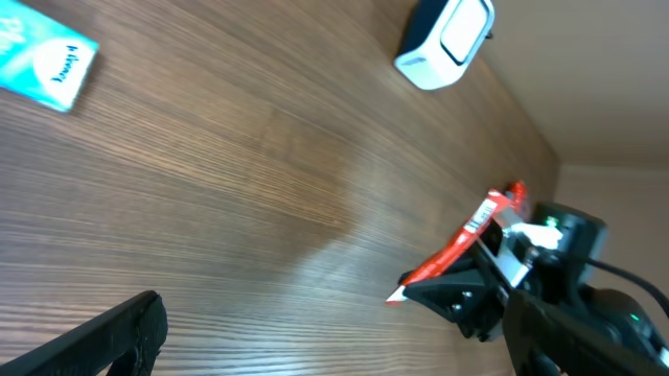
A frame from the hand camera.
- How far forward of the tool tip is the teal tissue pack, along the tool axis?
- ~0.161 m
- Should the TCP slide left or right to align with the teal tissue pack?
- left
